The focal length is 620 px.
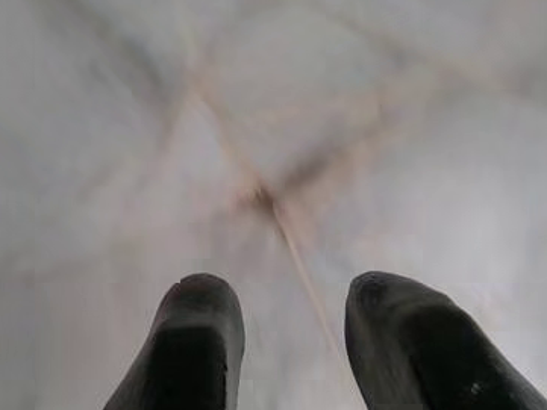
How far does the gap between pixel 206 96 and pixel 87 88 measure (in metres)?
0.134

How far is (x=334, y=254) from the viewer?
64.5 cm

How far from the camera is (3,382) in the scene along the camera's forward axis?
1.954 feet

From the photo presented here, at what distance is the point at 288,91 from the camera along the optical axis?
0.681 meters

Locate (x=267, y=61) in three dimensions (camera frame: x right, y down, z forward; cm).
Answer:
(-0.7, -15.8, 68.9)

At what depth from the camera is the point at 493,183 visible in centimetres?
66.8

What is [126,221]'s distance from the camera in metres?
0.640

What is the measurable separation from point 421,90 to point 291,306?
278 millimetres

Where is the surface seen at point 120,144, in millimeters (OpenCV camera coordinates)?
(-166, -65, 658)

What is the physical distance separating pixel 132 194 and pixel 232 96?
0.154 meters

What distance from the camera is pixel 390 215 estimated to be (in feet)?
2.153

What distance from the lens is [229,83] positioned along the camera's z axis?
2.232ft

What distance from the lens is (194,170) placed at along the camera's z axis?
657 mm

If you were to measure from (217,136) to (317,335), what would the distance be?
23.7 cm

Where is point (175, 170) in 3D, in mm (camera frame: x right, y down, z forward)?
(-106, -37, 655)

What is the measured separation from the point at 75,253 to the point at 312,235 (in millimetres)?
252

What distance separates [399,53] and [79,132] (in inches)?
14.32

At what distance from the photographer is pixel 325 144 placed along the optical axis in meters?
0.670
